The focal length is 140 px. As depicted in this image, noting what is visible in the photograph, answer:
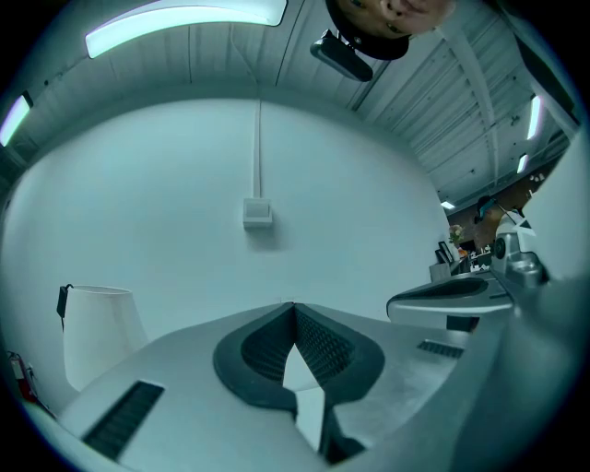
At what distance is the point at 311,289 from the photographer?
0.430m

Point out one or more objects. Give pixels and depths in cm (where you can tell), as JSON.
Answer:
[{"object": "wall box", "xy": [258, 213], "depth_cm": 40.5}, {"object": "white cylinder", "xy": [97, 327]}]

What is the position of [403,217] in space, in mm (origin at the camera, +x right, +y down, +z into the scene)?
(678, -121, 723)

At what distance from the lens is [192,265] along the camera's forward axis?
34.7cm

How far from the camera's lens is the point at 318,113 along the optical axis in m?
0.813

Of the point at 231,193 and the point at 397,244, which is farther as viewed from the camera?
the point at 397,244

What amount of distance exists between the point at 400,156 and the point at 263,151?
1.381 meters

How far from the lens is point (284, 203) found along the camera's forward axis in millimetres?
492

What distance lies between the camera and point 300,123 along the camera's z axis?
0.693 metres

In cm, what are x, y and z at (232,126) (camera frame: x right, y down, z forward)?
(-29.6, -53.9, 54.3)

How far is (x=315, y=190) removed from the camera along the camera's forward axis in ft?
1.822

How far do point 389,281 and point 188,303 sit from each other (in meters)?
0.768

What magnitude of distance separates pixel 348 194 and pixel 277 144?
0.407 metres

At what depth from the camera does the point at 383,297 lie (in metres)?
0.508

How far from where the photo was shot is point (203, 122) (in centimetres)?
50.8

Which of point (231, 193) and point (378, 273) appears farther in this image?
point (378, 273)

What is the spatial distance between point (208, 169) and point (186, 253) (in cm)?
31.8

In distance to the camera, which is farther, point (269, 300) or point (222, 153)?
point (222, 153)
